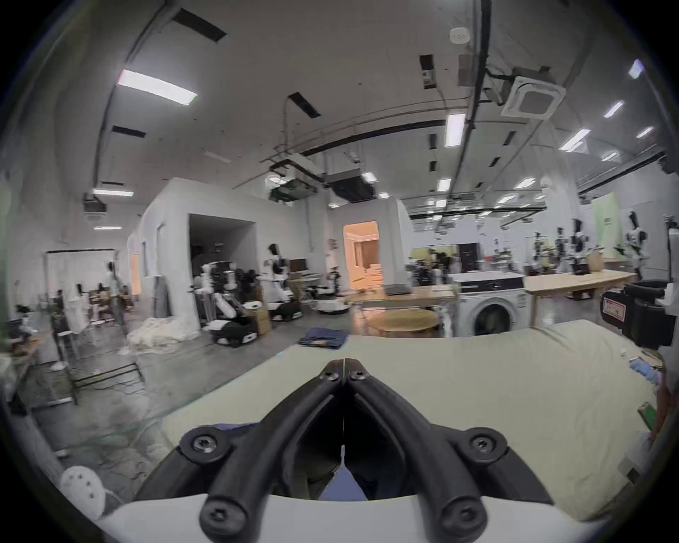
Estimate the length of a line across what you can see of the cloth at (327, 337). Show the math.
Real size ≈ 25.5 cm
Edges: (304, 335), (345, 340)
Size in the image = √((345 − 304)² + (340 − 335)²) = 41 px
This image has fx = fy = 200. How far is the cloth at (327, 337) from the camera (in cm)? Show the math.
Distance = focal length × real size ÷ size in the image = 200 × 25.5 ÷ 41 = 124.4 cm
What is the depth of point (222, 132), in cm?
447.6
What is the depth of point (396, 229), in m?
6.368
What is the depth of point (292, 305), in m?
3.861
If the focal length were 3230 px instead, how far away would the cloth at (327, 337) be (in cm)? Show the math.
Distance = focal length × real size ÷ size in the image = 3230 × 25.5 ÷ 41 = 2008.9 cm
